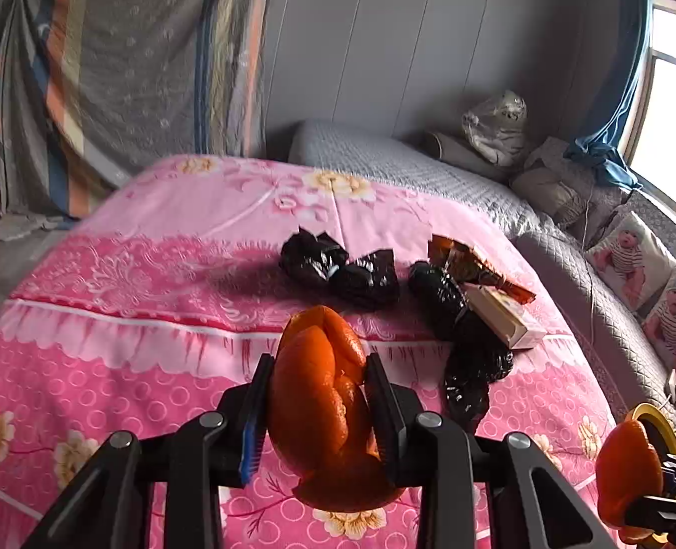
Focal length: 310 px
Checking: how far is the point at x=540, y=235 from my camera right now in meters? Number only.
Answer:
1.071
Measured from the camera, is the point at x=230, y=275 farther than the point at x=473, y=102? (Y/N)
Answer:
N
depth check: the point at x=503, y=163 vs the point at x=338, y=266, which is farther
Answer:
point at x=503, y=163
